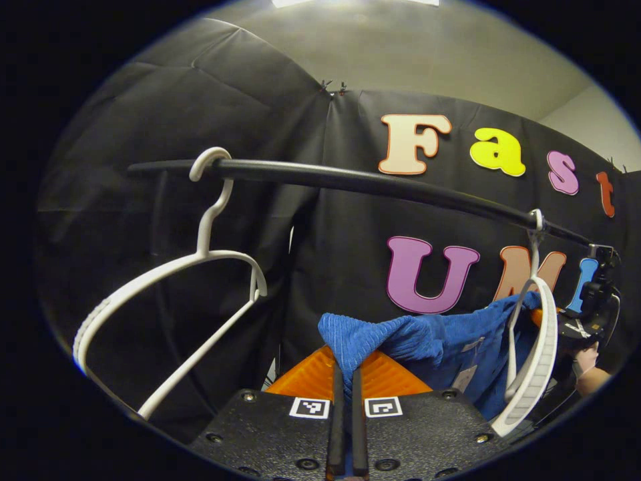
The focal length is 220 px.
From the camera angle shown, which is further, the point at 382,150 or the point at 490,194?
the point at 382,150

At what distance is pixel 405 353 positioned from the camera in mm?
124

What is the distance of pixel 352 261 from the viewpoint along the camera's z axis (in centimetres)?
75.7

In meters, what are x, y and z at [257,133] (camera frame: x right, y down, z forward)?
(-0.202, -0.364, 0.552)

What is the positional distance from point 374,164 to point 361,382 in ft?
2.61

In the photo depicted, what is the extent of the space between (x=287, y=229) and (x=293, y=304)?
0.37m

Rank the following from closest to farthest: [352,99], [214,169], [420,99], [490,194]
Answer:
1. [214,169]
2. [490,194]
3. [420,99]
4. [352,99]

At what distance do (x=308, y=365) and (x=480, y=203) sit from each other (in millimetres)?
194

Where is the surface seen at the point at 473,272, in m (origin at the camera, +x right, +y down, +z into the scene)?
(0.493, 0.120, 0.558)

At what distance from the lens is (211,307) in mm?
505

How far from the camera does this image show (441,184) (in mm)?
623

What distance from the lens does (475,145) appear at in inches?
21.71

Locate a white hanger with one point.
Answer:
[535,347]

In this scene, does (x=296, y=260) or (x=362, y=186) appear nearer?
(x=362, y=186)

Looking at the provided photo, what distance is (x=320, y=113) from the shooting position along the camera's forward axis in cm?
81.3

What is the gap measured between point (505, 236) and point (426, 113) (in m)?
0.62

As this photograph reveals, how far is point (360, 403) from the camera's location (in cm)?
6.2

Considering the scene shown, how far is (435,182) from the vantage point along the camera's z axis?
24.92 inches
